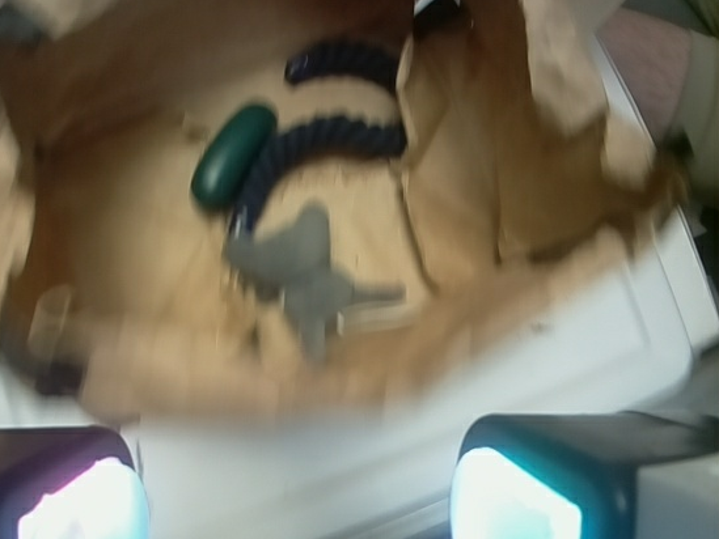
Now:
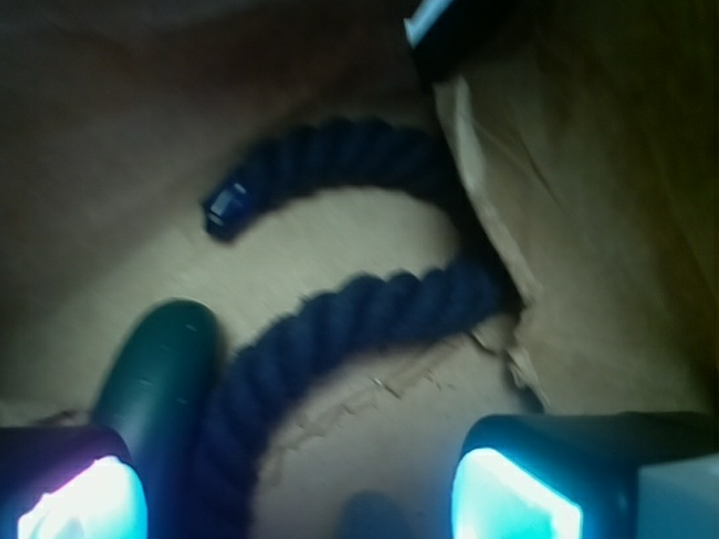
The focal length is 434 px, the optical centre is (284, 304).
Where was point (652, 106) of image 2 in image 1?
[501, 75]
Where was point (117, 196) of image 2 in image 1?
[249, 45]
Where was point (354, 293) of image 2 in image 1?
[338, 115]
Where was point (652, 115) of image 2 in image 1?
[501, 80]
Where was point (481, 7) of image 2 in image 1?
[449, 6]
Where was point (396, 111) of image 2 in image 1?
[396, 47]
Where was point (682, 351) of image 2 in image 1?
[489, 204]
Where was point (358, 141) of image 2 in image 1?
[368, 55]
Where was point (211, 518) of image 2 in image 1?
[251, 187]
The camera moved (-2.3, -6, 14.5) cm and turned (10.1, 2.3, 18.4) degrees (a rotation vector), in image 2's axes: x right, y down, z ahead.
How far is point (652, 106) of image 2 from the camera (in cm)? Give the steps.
Same point in image 1: (501, 75)
Lens distortion: too large to triangulate
Depth by eye ≈ 9.6 cm
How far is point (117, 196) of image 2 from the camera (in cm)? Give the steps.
Same point in image 1: (249, 45)
Lens distortion: too large to triangulate
Depth by eye ≈ 11.7 cm
